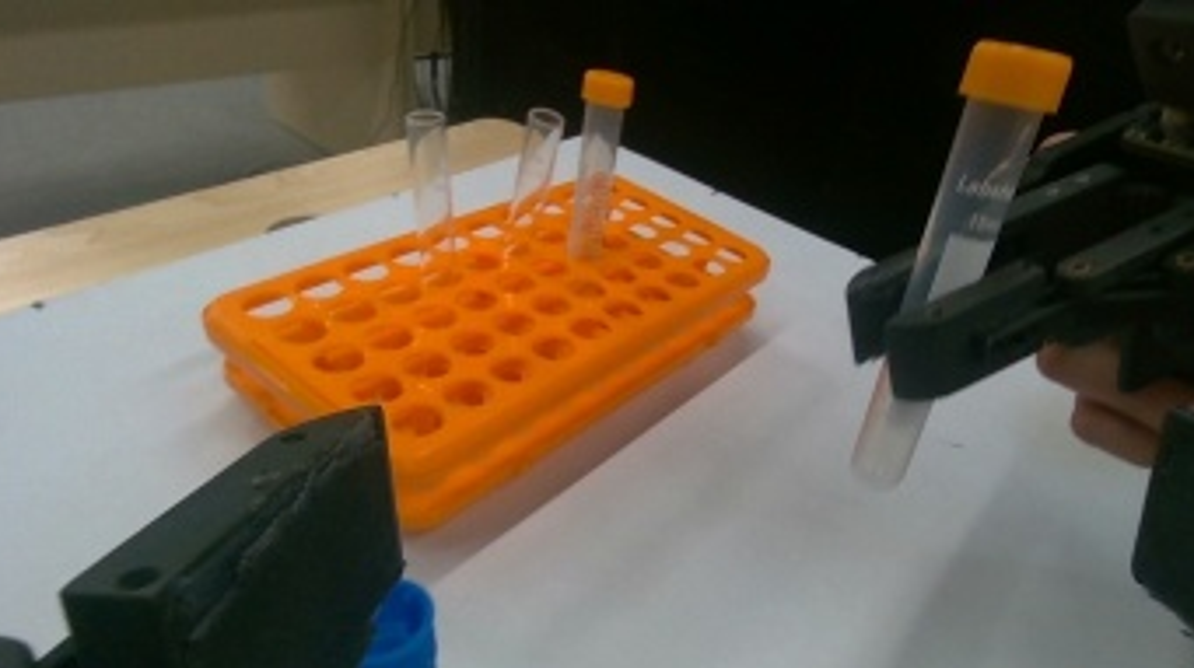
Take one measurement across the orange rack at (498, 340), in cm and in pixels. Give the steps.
Physical span ≈ 24.4 cm
Edge pixels: (278, 426), (770, 262)
Span in the image = √((770 − 278)² + (426 − 262)²) = 519 px
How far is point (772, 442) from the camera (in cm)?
36.6
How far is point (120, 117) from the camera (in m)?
1.91
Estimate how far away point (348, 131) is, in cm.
190.5
